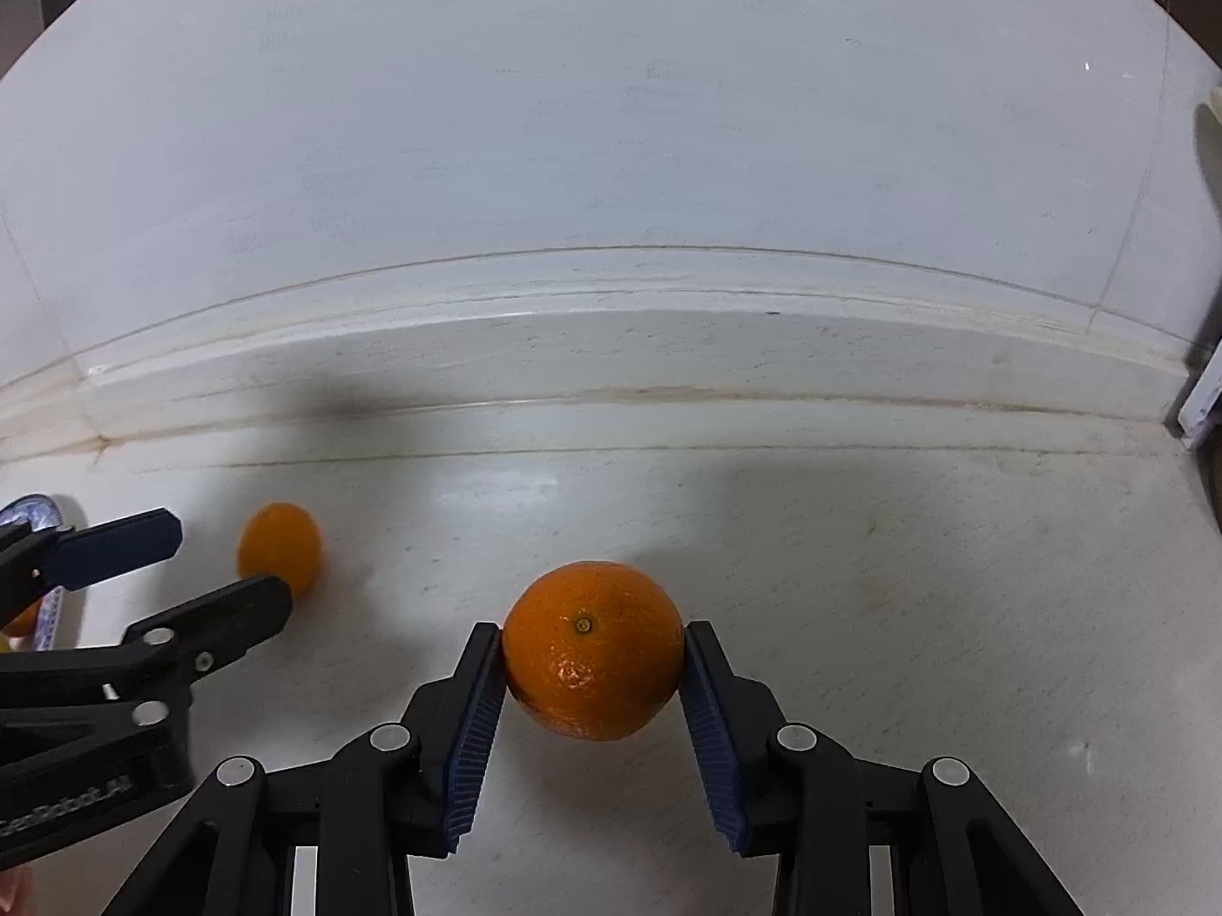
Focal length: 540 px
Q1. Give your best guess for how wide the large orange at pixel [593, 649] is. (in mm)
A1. 38

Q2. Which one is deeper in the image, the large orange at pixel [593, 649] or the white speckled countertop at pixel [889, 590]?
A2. white speckled countertop

